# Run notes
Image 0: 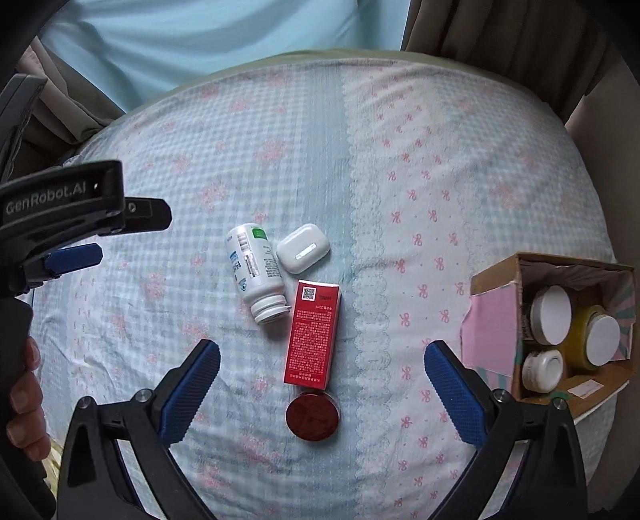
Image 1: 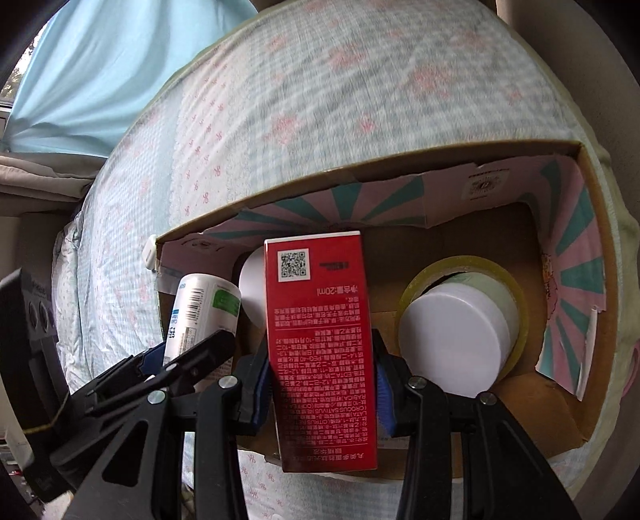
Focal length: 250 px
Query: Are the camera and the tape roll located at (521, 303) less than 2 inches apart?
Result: no
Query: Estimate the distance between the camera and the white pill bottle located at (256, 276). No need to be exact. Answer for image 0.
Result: 10 inches
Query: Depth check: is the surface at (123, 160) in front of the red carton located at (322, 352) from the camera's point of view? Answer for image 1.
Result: no
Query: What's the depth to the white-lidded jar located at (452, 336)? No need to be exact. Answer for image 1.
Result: 4 inches
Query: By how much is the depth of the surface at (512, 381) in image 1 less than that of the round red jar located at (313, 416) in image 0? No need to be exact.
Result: 3 inches
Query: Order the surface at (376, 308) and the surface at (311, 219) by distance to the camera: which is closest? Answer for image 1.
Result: the surface at (311, 219)
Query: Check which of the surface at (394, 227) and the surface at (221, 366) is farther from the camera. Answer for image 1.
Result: the surface at (394, 227)
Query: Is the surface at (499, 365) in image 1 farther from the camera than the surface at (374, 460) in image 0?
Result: no
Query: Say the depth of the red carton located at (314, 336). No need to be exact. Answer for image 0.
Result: 9 inches
